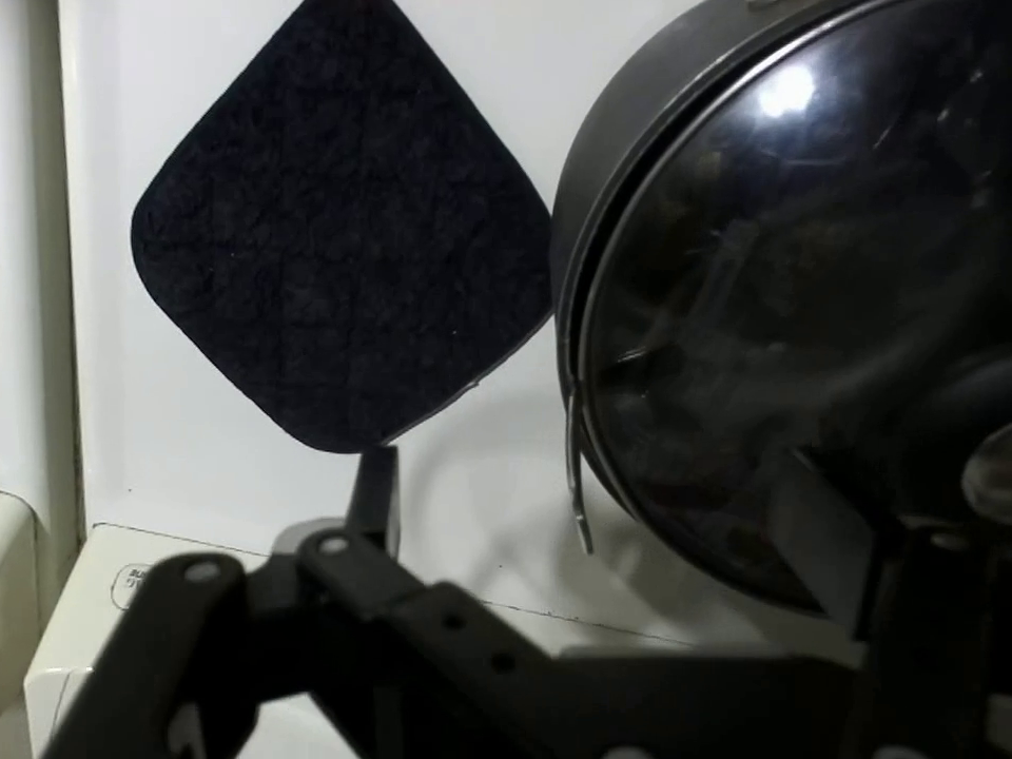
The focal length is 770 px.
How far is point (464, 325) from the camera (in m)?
0.34
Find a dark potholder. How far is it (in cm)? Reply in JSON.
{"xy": [339, 222], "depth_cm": 32.0}
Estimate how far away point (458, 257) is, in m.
0.32
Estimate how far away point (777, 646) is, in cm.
42.9
